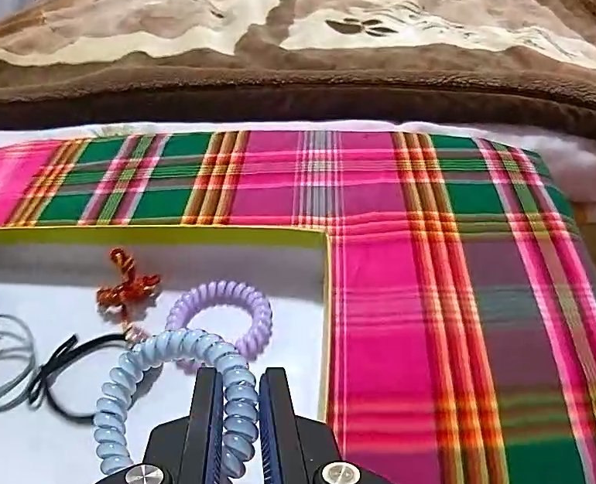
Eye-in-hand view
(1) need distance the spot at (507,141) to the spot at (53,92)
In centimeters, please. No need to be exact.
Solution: 52
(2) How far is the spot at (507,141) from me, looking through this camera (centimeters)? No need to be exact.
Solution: 45
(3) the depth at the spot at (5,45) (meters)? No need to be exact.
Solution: 0.74
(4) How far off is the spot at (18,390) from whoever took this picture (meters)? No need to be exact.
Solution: 0.20
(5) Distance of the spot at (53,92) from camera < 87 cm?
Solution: Yes.
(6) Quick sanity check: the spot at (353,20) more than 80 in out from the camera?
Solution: No.
